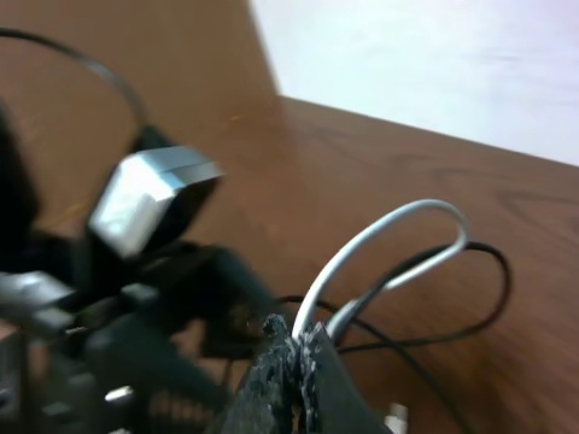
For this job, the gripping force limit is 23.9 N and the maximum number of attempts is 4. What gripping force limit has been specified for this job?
The specified gripping force limit is 23.9 N.
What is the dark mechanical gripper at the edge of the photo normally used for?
It is normally used for grasping and holding objects.
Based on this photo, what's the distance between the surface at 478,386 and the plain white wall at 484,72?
approx. 43.7 cm
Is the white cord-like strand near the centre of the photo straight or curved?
The white strand is curved into a loop.
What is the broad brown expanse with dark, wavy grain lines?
A wooden surface
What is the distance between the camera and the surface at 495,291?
approx. 41.9 cm
